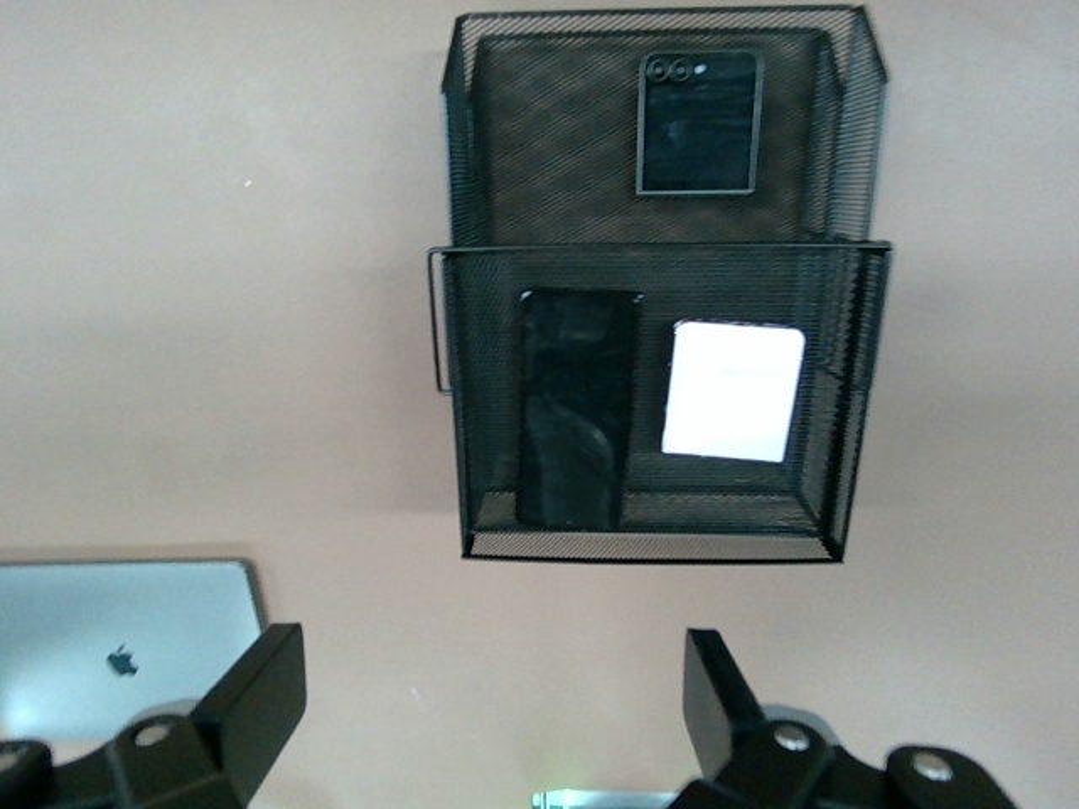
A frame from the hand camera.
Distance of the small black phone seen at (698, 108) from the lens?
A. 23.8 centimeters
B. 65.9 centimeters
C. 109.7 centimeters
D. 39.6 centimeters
D.
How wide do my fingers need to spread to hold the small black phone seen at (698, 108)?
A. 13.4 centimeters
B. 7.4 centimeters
B.
